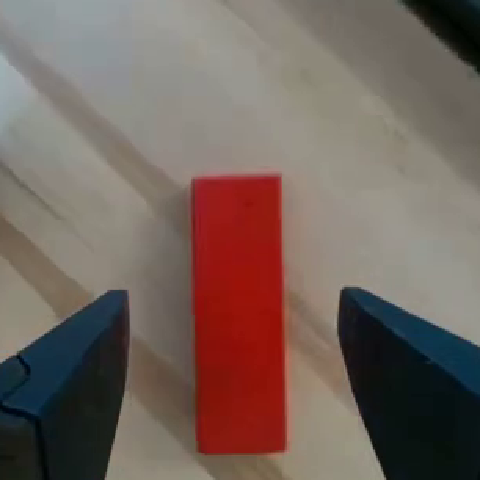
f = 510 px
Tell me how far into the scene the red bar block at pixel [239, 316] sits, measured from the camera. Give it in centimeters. 13.9 cm
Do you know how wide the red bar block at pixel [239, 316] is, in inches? 1.0 in
